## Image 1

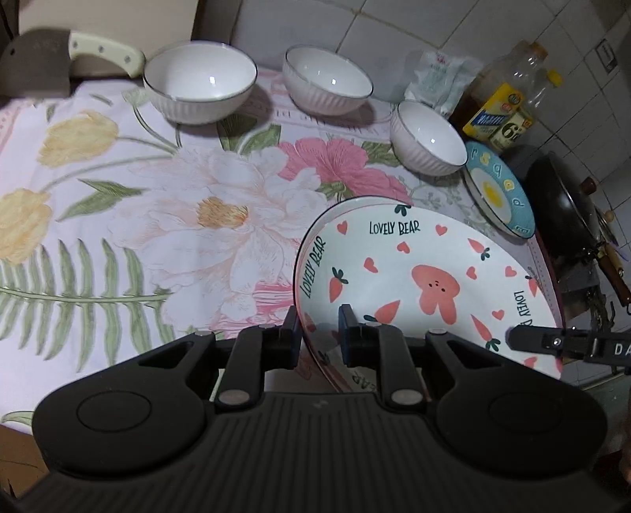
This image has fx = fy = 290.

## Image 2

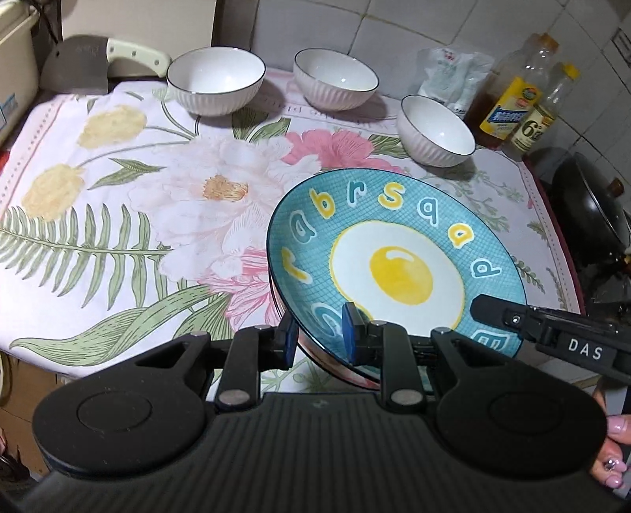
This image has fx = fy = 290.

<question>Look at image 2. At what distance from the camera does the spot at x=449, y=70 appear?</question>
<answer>Depth: 36.4 centimetres.</answer>
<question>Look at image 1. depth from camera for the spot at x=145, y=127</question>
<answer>The camera is 25.2 centimetres from the spot at x=145, y=127.</answer>
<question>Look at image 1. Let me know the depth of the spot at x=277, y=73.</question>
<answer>I'd say 37.0 centimetres.</answer>
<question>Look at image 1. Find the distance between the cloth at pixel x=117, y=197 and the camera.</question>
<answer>It's about 21.2 centimetres away.</answer>
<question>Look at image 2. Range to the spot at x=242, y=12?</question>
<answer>The depth is 31.2 centimetres.</answer>
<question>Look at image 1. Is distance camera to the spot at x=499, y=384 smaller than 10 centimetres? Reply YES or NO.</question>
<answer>YES</answer>
